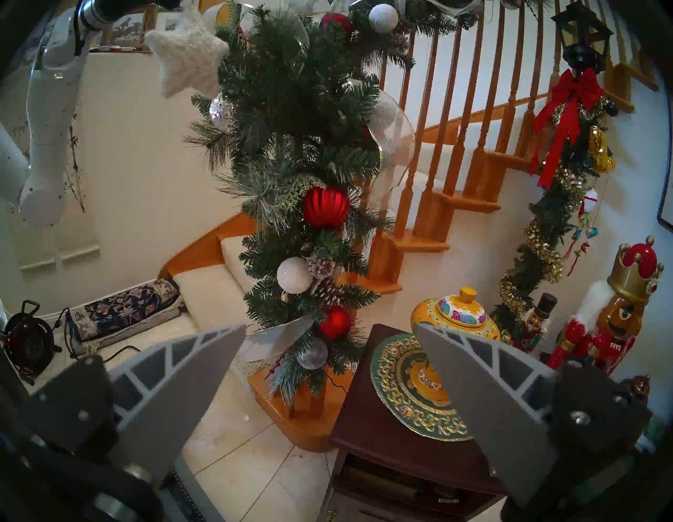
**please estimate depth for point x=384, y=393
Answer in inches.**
About 17.3 inches.

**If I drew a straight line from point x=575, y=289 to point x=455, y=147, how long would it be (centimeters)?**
Around 76.1 centimeters, point to point.

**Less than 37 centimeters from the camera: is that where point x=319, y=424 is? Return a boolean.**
False

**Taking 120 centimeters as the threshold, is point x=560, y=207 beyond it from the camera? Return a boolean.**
False

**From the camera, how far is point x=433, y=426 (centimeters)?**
Maybe 38.9 centimeters.

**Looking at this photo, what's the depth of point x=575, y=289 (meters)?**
It's 0.883 meters away.

